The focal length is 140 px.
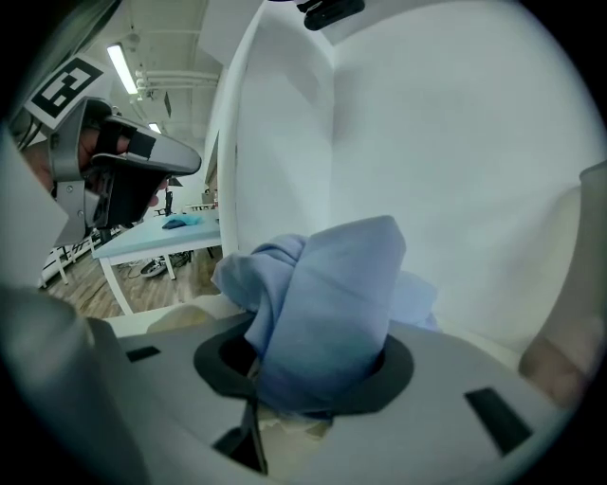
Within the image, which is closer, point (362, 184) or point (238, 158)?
point (238, 158)

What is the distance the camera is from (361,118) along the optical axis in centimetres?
20.3

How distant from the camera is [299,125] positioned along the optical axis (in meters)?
0.224

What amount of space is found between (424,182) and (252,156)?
257mm

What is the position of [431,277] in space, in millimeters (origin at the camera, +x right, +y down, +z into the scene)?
(187, 53, 165)

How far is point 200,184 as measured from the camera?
3.516 meters

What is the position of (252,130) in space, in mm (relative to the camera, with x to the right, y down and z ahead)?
(-79, -174, 184)

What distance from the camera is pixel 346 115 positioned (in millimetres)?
224

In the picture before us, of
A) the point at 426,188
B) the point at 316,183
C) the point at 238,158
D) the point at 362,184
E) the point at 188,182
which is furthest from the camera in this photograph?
the point at 188,182

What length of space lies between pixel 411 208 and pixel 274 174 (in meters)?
0.223

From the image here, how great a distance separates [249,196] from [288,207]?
7.5 centimetres

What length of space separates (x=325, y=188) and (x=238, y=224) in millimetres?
196

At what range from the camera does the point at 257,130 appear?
18.8 cm

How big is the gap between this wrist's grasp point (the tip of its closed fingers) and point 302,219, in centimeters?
20.4

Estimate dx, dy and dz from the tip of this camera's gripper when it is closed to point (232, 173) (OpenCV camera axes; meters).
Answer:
(-0.104, -0.159, 0.093)

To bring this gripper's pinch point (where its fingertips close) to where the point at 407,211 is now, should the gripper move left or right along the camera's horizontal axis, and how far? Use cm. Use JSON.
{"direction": "right", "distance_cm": 16.2}

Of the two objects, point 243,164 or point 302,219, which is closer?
point 243,164

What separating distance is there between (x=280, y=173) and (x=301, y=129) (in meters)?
0.100

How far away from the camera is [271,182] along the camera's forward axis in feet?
0.754

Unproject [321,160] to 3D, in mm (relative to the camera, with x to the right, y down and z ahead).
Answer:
(37, -169, 275)

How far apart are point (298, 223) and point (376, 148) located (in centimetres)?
19.7

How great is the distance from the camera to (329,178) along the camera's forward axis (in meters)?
0.294

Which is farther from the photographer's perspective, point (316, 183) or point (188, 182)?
point (188, 182)

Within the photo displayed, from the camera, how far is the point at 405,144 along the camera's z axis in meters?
0.162

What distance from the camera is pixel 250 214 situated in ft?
0.739

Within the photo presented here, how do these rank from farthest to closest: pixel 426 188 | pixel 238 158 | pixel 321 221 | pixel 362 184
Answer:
pixel 321 221 > pixel 362 184 > pixel 238 158 > pixel 426 188
